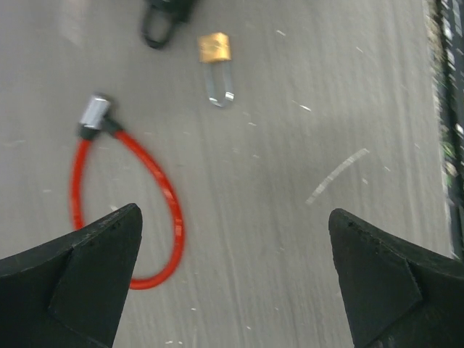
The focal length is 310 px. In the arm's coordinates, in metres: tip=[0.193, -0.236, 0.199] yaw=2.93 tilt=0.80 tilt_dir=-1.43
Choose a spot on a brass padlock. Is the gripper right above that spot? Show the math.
Brass padlock: pixel (214, 43)
Going straight down, the gripper lands at: (296, 169)
Gap right in the image ≈ -0.084 m
Gap up in the image ≈ 0.131 m
Image right, in the arm's axes = (cos(yaw), sin(yaw)) = (cos(2.93), sin(2.93)) = (-0.978, 0.210)
Image up, in the arm's axes = (-sin(yaw), cos(yaw)) = (-0.210, -0.978)
Move = gap right × image right + gap up × image up = -0.084 × (-0.978, 0.210) + 0.131 × (-0.210, -0.978) = (0.055, -0.146) m
Goal = tip + move = (0.193, -0.236) + (0.055, -0.146) = (0.248, -0.382) m
Distance to move = √(0.055² + (-0.146)²) = 0.156 m
Lined up (within 0.02 m)? 0.156 ≥ 0.02, so no
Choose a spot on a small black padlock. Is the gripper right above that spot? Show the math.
Small black padlock: pixel (177, 16)
Going straight down, the gripper lands at: (296, 169)
Gap right in the image ≈ -0.122 m
Gap up in the image ≈ 0.159 m
Image right, in the arm's axes = (cos(yaw), sin(yaw)) = (cos(2.93), sin(2.93)) = (-0.978, 0.210)
Image up, in the arm's axes = (-sin(yaw), cos(yaw)) = (-0.210, -0.978)
Move = gap right × image right + gap up × image up = -0.122 × (-0.978, 0.210) + 0.159 × (-0.210, -0.978) = (0.086, -0.181) m
Goal = tip + move = (0.193, -0.236) + (0.086, -0.181) = (0.279, -0.417) m
Distance to move = √(0.086² + (-0.181)²) = 0.200 m
Lined up (within 0.02 m)? 0.200 ≥ 0.02, so no
